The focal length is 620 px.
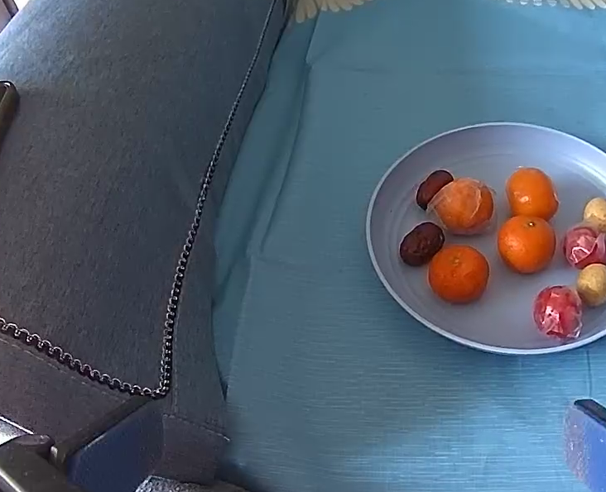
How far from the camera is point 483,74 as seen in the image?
0.53m

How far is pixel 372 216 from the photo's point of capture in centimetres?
41.3

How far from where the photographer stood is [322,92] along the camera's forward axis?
0.54 metres

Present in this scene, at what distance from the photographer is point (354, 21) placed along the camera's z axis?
610 mm

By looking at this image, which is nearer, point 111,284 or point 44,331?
point 44,331

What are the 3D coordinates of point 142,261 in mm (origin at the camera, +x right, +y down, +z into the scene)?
(-93, 9, 350)

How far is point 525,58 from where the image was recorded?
53.0 cm

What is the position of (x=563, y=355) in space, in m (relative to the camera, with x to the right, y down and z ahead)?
(0.158, 0.067, 0.349)

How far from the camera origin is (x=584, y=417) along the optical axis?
119 millimetres

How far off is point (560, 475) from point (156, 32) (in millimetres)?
393

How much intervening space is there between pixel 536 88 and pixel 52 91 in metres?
0.39

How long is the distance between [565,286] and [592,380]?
0.06 meters

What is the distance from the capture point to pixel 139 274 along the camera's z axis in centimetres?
34.4

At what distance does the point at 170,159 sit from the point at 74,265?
0.12 metres

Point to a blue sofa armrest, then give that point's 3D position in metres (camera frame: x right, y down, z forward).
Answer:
(113, 117), at (-0.117, -0.078, 0.359)

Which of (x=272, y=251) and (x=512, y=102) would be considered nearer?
(x=272, y=251)

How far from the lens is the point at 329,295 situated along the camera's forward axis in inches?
15.70

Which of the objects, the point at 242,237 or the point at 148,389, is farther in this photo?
the point at 242,237
